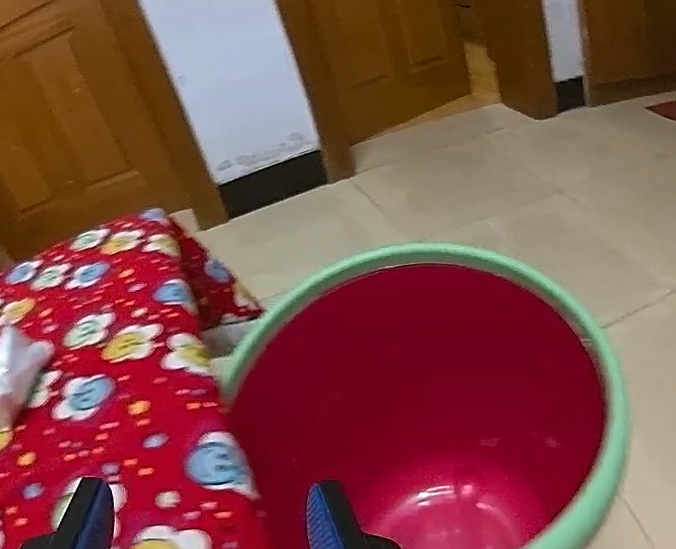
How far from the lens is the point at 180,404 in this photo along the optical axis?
25.9cm

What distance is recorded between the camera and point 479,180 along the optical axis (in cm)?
157.9

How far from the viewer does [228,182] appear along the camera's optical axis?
1617mm

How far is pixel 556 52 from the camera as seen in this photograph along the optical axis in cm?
179.9

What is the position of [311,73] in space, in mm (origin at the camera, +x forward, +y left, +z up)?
(1544, 55, 619)

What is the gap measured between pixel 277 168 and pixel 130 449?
1483 millimetres

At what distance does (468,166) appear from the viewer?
1676 mm

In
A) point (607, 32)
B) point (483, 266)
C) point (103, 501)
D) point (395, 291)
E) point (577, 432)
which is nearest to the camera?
point (103, 501)

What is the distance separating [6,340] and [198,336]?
128mm

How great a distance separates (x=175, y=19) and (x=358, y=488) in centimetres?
133.5

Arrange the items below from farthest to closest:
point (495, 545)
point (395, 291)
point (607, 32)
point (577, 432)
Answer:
point (607, 32) → point (495, 545) → point (395, 291) → point (577, 432)

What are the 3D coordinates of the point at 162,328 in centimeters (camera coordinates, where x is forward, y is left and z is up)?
(31.7, 11.0, -3.3)

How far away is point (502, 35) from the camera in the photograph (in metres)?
1.922

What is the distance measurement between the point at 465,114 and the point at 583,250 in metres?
1.005

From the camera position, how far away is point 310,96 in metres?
1.578

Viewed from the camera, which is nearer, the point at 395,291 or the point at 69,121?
the point at 395,291

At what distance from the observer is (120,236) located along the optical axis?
453 millimetres

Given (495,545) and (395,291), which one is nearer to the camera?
(395,291)

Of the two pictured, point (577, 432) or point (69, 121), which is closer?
point (577, 432)

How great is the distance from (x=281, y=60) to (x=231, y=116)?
9.14 inches

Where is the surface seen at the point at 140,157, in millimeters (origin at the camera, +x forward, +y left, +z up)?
(1676, 647, 412)

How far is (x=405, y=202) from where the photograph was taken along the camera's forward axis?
155.5 centimetres

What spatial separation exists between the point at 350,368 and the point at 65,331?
21.3 cm
